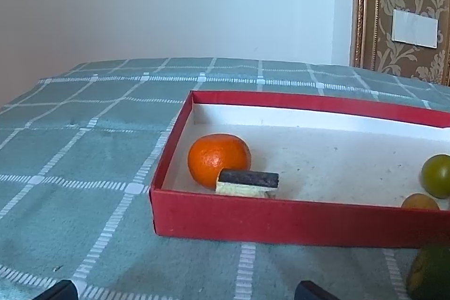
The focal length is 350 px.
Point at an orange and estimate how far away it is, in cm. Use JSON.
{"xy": [213, 154], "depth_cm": 22.8}
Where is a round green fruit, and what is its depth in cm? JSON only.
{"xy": [441, 171], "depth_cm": 22.0}
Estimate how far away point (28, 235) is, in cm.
21.7
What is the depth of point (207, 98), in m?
0.34
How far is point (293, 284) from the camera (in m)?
0.18
